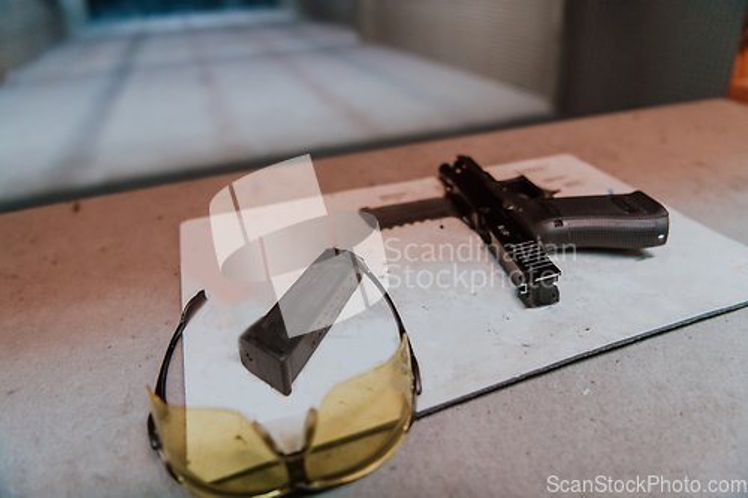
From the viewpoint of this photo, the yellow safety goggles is 29.9 cm away.
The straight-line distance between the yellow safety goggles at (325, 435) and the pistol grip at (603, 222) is 27.6 cm.
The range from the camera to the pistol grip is 43.0 cm.
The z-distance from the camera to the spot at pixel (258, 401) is 33.1 cm.
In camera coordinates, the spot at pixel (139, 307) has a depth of 42.4 cm.
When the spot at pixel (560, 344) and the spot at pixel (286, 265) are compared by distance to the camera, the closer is the spot at pixel (560, 344).
